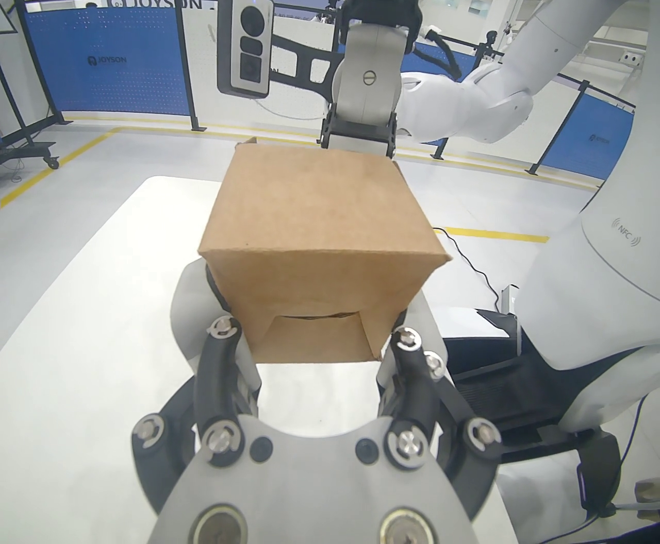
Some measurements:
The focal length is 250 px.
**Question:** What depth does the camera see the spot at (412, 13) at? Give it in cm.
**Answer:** 13.3 cm

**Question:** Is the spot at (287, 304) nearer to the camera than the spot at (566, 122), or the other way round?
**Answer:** The spot at (287, 304)

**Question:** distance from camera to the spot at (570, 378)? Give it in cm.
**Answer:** 46.3 cm

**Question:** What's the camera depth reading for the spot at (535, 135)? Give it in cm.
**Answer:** 298.0 cm

